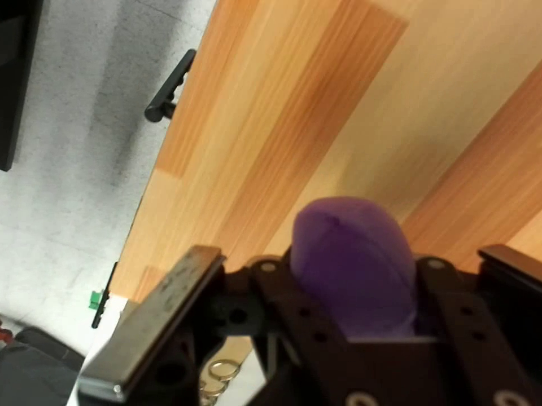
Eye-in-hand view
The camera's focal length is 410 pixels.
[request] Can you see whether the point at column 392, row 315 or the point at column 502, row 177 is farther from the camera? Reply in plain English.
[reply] The point at column 502, row 177 sits farther back.
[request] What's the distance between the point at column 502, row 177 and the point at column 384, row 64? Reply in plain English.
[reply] The distance is about 89 millimetres.
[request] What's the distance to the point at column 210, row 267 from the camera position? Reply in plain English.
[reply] Around 122 millimetres.
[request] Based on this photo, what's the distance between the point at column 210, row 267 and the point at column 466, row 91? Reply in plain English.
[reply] It comes to 144 millimetres.
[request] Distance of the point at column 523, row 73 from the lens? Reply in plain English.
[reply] Around 185 millimetres.
